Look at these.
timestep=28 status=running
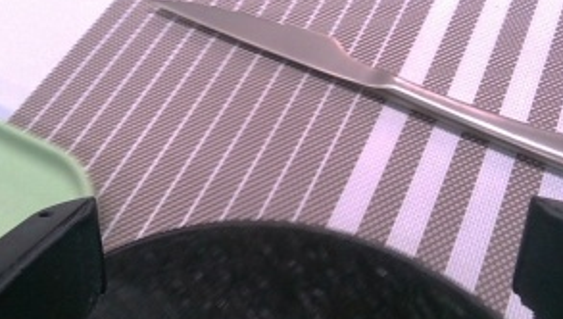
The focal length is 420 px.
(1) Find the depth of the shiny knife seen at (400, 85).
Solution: 184 mm
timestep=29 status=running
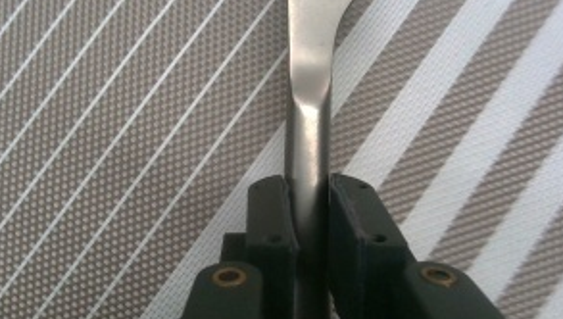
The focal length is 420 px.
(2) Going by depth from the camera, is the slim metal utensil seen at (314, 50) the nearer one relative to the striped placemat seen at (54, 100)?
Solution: yes
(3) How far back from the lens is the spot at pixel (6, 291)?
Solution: 118 mm
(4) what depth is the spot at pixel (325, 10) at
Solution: 100 mm
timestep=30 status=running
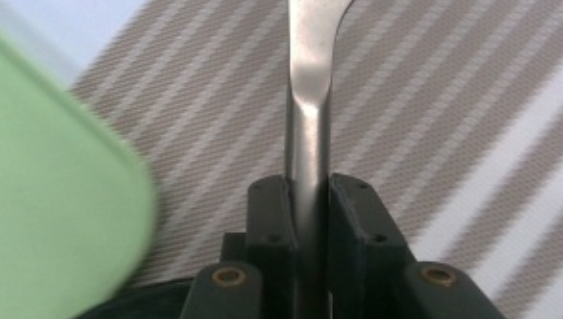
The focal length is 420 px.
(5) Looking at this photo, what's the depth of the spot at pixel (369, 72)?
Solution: 172 mm
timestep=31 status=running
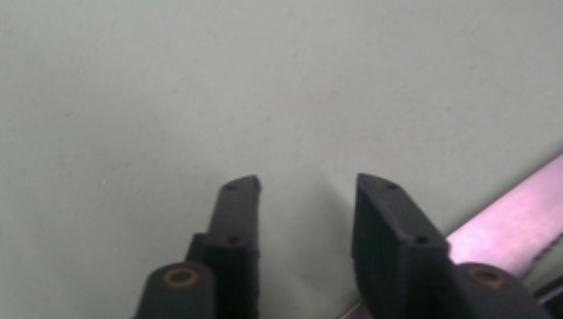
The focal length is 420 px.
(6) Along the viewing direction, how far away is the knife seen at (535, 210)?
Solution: 117 mm
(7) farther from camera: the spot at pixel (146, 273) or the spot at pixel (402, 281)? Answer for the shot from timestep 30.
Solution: the spot at pixel (146, 273)
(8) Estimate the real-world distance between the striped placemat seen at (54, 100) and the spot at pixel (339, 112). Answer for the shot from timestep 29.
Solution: 86 mm
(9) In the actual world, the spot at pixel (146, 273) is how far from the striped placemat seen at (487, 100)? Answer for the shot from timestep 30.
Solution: 149 mm
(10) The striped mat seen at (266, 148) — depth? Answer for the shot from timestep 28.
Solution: 177 mm
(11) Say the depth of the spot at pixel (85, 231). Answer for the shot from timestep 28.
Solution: 81 mm
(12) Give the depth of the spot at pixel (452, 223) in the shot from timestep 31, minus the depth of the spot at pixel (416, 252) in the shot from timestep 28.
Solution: -32 mm
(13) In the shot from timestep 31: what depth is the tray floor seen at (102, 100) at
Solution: 138 mm
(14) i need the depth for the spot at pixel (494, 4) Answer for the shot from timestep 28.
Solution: 212 mm
